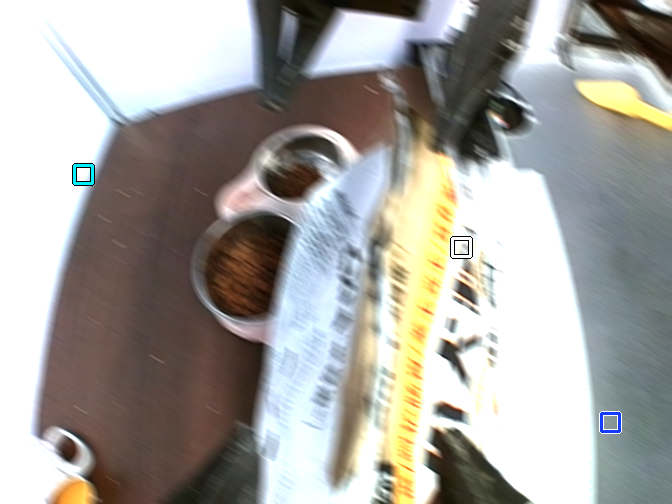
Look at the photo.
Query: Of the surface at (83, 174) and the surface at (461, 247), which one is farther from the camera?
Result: surface at (83, 174)
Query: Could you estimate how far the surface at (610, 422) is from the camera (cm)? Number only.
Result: 30.2
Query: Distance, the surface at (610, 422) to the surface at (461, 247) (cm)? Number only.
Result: 33.3
